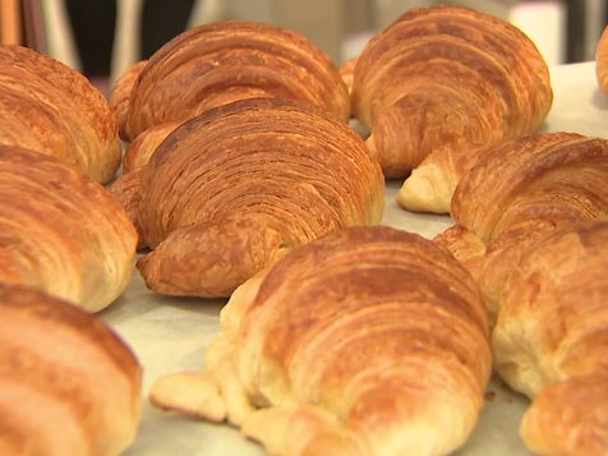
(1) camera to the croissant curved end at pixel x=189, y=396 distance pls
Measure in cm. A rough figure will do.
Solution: Roughly 74 cm from the viewpoint.
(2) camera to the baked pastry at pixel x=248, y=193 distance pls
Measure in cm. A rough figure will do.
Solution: Roughly 85 cm from the viewpoint.
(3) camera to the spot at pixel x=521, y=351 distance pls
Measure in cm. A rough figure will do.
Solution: Roughly 74 cm from the viewpoint.
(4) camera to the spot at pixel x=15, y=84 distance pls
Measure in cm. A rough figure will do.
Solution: Roughly 92 cm from the viewpoint.
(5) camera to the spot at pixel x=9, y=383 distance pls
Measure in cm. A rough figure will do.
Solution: Roughly 67 cm from the viewpoint.
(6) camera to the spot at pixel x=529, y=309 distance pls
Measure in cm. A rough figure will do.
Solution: Roughly 74 cm from the viewpoint.
